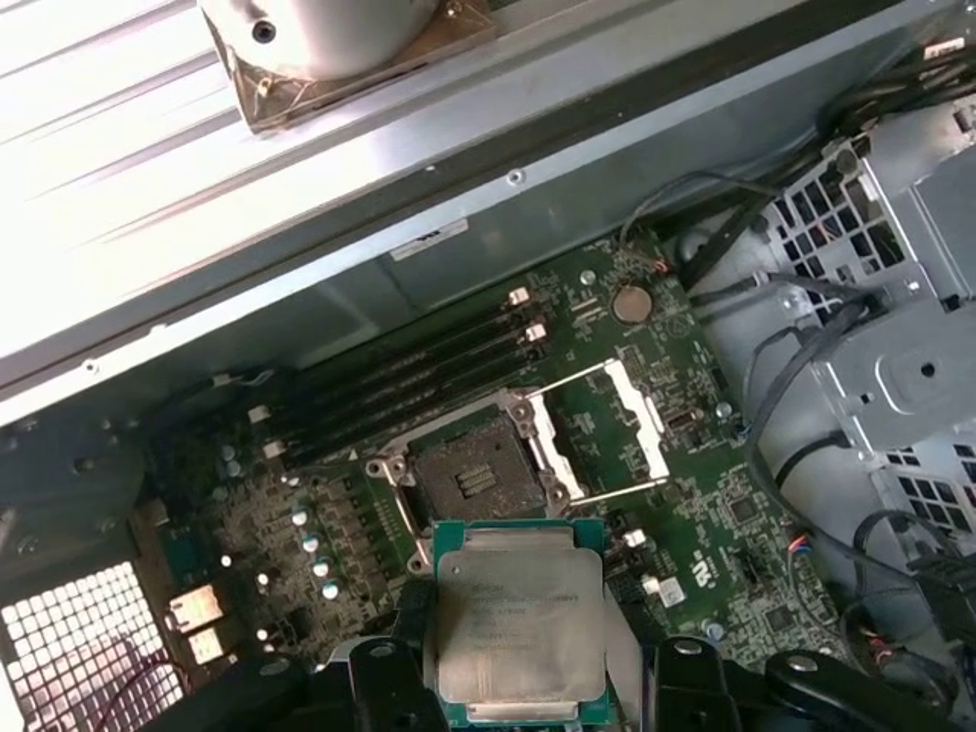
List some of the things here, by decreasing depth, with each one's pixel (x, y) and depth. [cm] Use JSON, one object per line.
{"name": "brown square metal plate", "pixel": [267, 101], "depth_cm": 35.2}
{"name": "green motherboard", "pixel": [586, 382], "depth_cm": 32.3}
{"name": "black cable", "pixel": [834, 438], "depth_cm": 32.3}
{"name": "silver round metal object", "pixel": [632, 304], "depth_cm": 32.0}
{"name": "silver round metal object", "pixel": [714, 632], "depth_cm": 30.9}
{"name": "black cable", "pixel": [827, 288], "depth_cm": 30.4}
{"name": "black cable", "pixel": [866, 528], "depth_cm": 30.1}
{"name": "black cable", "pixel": [674, 185], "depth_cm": 28.8}
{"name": "silver round metal object", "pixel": [687, 647], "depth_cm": 11.3}
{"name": "silver round metal object", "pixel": [799, 664], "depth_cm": 10.5}

